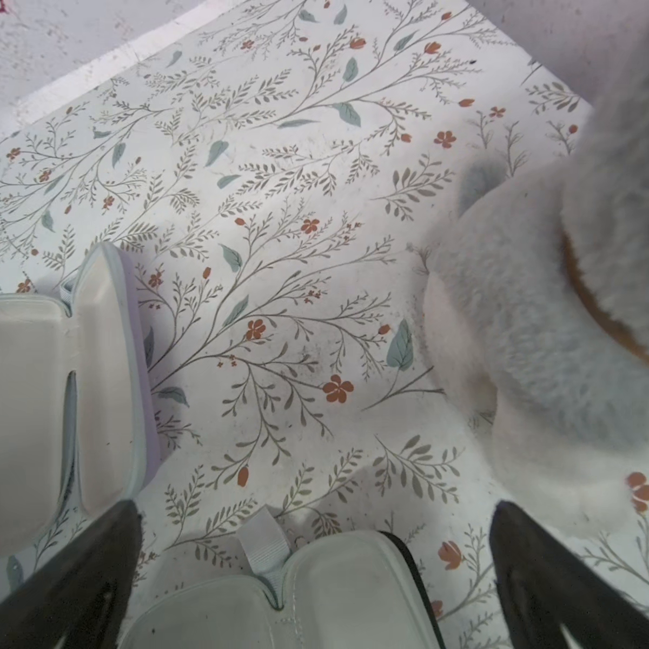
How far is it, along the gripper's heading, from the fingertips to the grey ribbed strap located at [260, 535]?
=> 7.5cm
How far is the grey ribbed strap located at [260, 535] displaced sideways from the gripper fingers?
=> left: 3.3cm
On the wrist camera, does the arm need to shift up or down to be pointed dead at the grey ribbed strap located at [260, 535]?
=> down
